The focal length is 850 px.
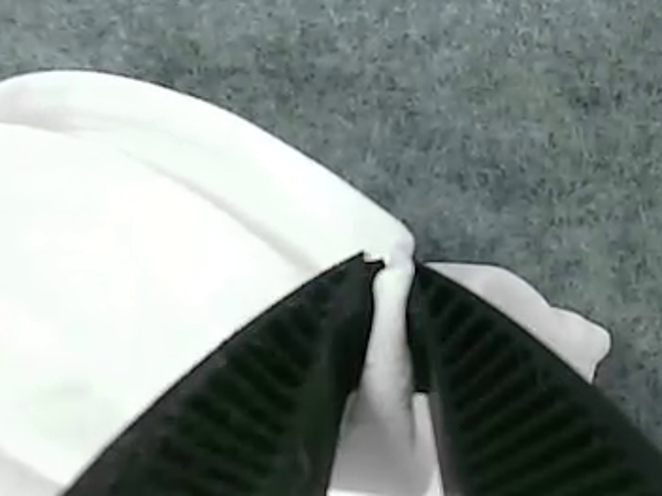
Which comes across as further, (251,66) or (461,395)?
(251,66)

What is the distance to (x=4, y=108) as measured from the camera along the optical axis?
0.559ft

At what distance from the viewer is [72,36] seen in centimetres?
19.0

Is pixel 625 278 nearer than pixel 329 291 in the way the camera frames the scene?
No

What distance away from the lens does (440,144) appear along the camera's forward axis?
0.636ft

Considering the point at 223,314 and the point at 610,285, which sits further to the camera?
the point at 610,285

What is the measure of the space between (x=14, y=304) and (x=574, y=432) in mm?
115

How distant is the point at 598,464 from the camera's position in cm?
9.2

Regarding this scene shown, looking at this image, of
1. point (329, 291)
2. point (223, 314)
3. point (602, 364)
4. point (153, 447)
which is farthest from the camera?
point (602, 364)

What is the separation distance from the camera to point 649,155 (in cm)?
19.7

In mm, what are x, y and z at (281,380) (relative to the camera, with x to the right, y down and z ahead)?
(-6, 17, 111)

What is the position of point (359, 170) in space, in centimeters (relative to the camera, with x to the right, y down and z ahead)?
(0.6, -1.7, 19.2)

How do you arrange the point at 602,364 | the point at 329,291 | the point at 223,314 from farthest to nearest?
1. the point at 602,364
2. the point at 223,314
3. the point at 329,291

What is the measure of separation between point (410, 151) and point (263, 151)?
0.041m

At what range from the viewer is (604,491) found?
8.8 cm

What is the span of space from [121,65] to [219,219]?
0.159 ft

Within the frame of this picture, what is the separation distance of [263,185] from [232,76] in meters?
0.037

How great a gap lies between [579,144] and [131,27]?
105mm

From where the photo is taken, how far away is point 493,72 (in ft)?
0.645

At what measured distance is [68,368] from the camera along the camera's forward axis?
6.66 inches

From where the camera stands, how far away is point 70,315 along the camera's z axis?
0.170 metres

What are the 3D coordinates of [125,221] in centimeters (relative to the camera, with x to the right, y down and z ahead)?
(-3.9, -0.5, 16.9)
